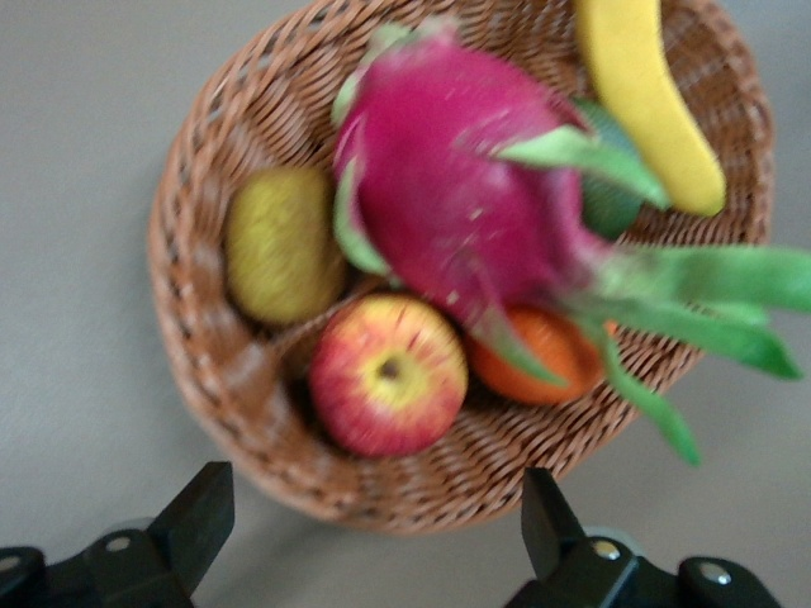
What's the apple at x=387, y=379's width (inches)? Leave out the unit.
2.6
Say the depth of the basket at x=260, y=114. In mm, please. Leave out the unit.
207
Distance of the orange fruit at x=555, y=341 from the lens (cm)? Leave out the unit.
22.1
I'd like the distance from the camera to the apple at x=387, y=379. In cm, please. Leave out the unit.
20.7
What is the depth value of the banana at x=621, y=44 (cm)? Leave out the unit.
23.8
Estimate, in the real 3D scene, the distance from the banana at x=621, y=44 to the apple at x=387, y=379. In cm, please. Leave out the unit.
19.7
